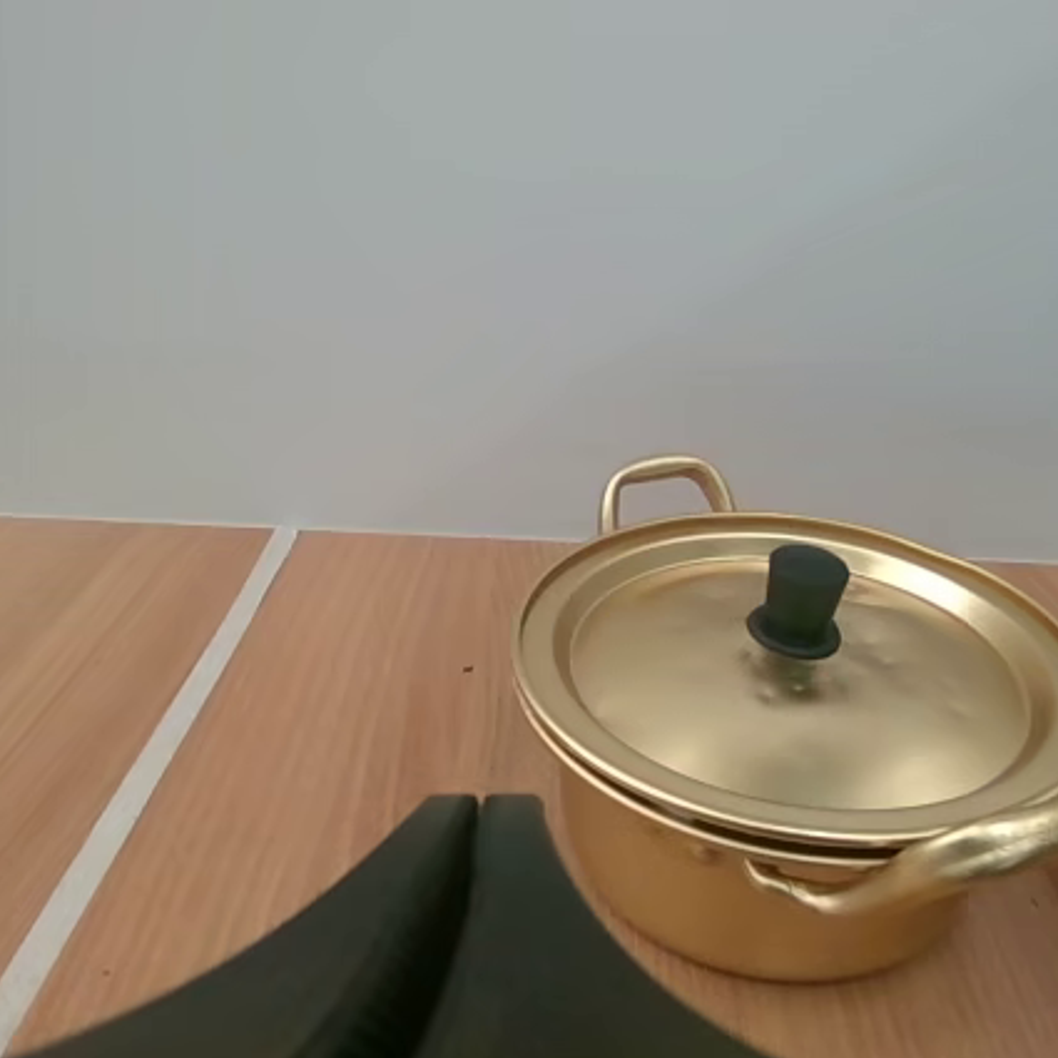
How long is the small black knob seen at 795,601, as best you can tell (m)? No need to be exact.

0.03

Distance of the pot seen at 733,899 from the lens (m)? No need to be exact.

0.25

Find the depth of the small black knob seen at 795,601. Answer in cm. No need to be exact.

27

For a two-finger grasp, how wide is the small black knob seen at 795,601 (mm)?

20

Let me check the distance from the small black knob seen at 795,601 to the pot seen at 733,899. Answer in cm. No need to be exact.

8

